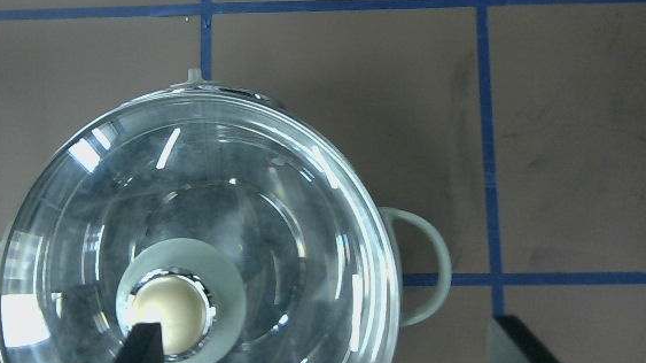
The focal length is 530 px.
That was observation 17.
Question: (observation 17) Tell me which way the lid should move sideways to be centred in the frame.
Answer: right

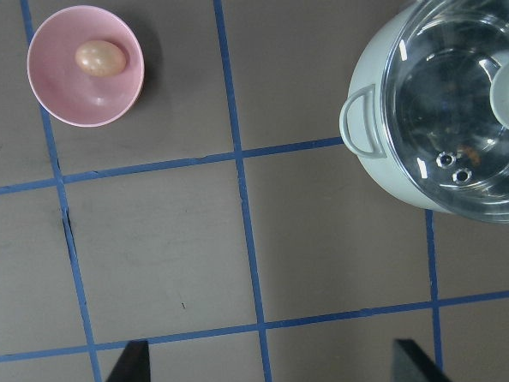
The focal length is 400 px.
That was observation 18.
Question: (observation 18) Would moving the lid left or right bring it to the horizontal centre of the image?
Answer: left

